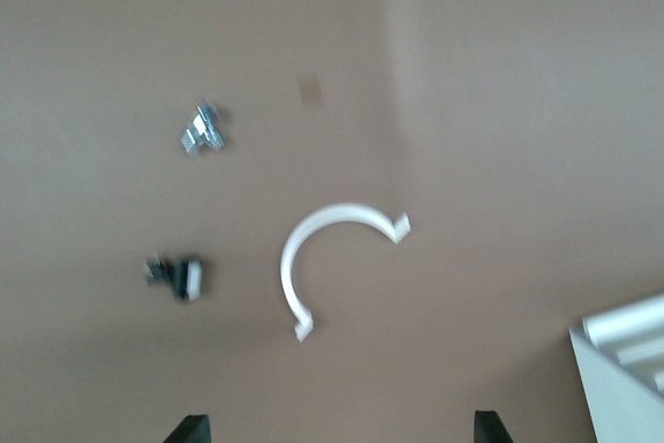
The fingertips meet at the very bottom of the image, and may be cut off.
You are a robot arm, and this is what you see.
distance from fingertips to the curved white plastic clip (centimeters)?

40.8

